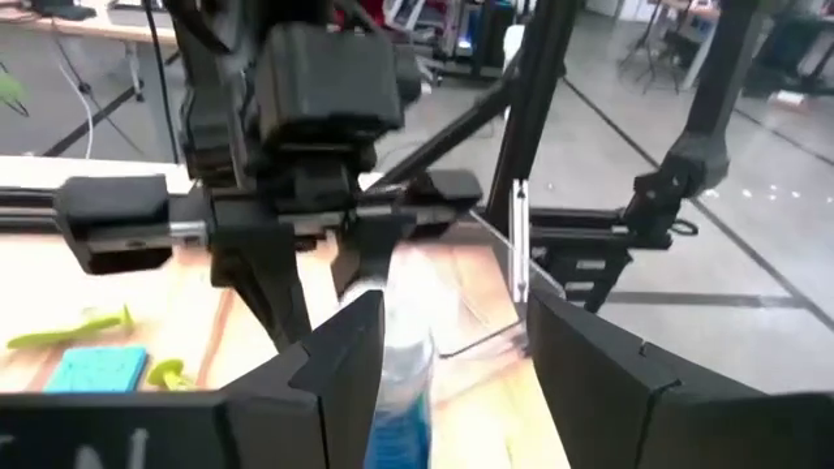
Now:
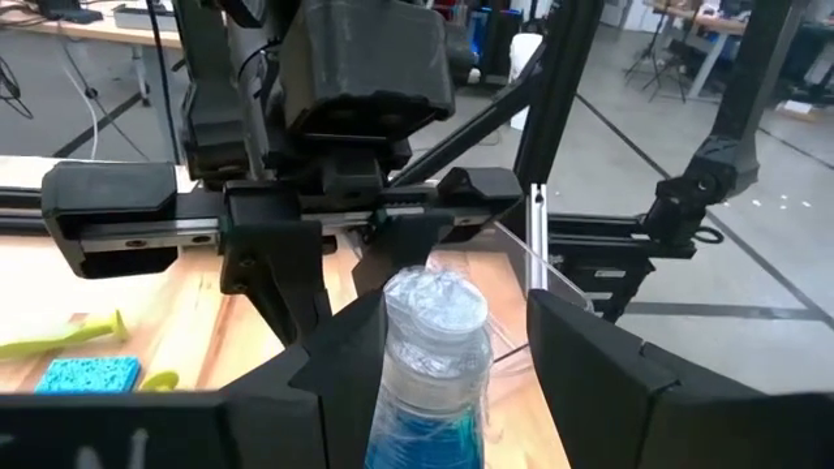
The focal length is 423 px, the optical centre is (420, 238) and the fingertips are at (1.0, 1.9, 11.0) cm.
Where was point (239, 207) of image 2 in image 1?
[222, 211]
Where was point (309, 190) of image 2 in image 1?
[286, 195]
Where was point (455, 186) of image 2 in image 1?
[421, 188]
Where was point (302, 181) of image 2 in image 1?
[279, 187]
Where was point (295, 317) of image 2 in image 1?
[274, 307]
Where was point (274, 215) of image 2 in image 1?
[253, 218]
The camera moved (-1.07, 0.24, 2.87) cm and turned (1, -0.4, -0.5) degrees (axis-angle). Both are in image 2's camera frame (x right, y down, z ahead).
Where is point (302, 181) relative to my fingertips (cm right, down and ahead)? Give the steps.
In image 1: (279, 187)
Lens distortion: small, but the point shifts too little to triangulate reliably
Depth ≈ 16.1 cm
Right of the camera = (x - centre x) · depth / focal length = (302 - 420) · 16.1 / 423 = -4.5 cm
Down from the camera = (y - centre y) · depth / focal length = (181 - 238) · 16.1 / 423 = -2.2 cm
Offset = (right, down, depth) - fingertips = (-4.5, -2.2, 16.1) - (1.0, 1.9, 11.0) = (-5.5, -4.1, 5.1) cm
Between the fingers? no
